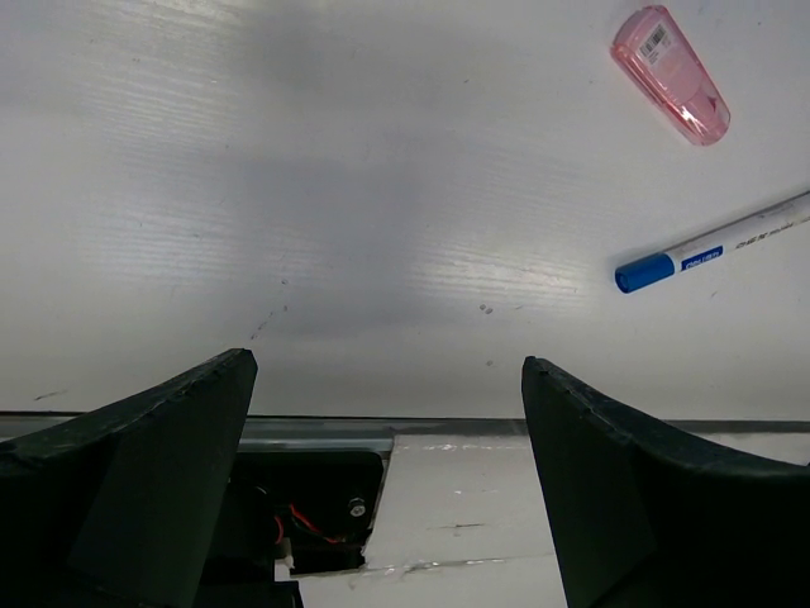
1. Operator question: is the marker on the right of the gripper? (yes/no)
yes
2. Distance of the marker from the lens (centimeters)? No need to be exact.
30
